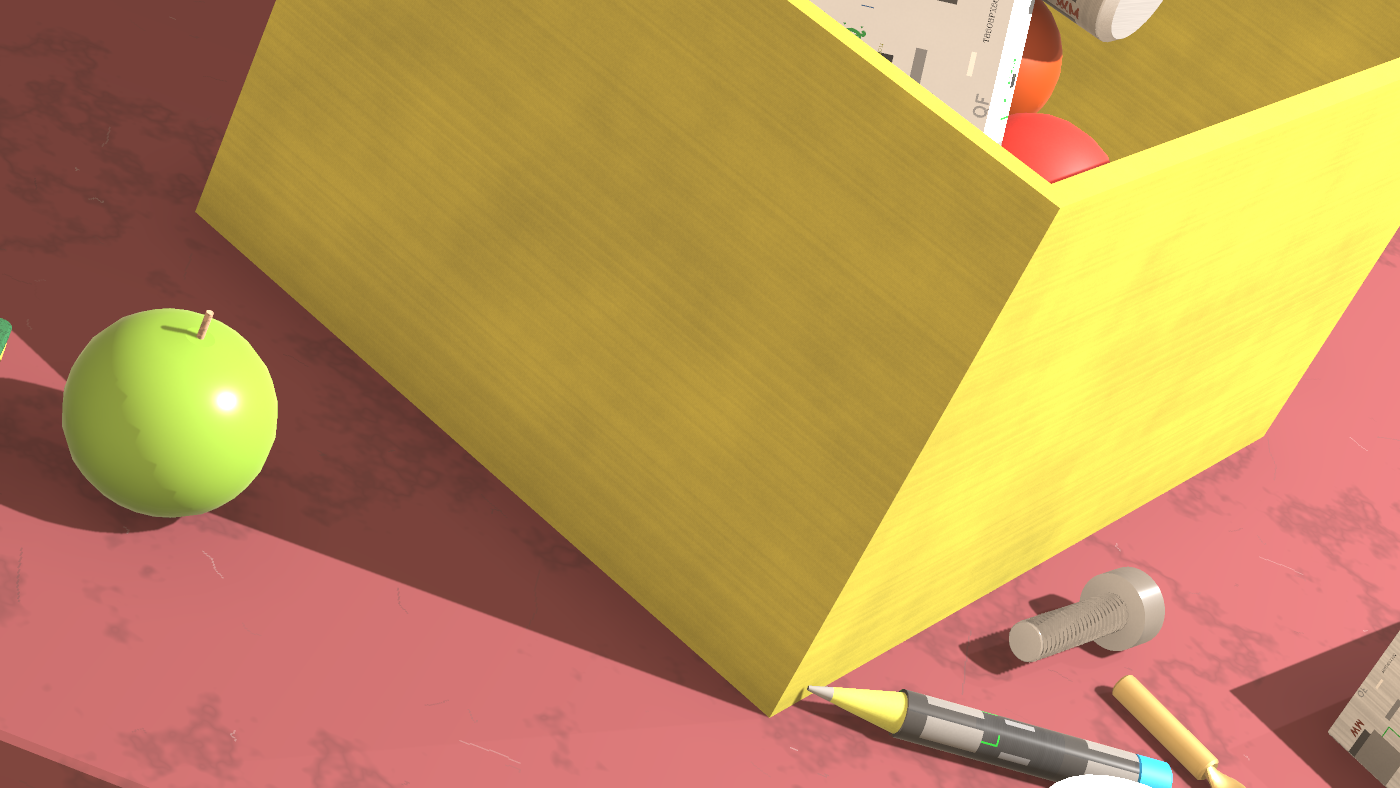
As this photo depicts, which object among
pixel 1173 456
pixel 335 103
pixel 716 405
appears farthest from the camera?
pixel 1173 456

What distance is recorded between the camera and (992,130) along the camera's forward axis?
3.541 feet

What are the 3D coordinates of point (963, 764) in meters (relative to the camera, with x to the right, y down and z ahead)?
(0.093, 0.130, 1.038)

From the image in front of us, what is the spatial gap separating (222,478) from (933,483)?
0.23 metres

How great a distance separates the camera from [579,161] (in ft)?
3.30

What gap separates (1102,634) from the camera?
1.11m

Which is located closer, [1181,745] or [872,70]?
[872,70]

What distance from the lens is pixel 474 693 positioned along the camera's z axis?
96.0cm

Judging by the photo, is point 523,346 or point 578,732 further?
point 523,346

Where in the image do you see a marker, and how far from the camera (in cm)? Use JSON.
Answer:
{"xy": [993, 737], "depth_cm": 103.2}

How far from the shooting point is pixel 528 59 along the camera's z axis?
1.01 metres

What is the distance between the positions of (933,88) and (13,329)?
1.097 ft

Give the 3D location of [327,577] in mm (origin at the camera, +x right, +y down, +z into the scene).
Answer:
(-123, 61, 976)

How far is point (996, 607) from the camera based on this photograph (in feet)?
3.69

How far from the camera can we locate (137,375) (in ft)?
3.04

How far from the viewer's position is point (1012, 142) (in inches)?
46.20

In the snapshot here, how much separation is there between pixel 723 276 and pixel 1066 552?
263 mm

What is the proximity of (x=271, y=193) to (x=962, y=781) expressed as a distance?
1.092ft
